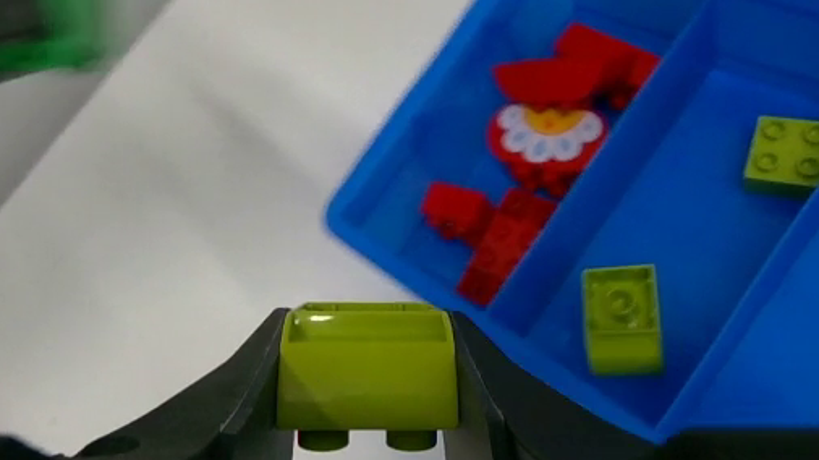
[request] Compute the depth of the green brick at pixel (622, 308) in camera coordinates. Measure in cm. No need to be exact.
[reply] Roughly 29 cm.
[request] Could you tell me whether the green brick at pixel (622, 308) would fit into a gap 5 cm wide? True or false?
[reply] True.
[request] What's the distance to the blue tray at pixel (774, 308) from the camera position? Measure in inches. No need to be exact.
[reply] Roughly 11 in.
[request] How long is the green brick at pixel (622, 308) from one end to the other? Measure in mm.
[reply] Roughly 49 mm.
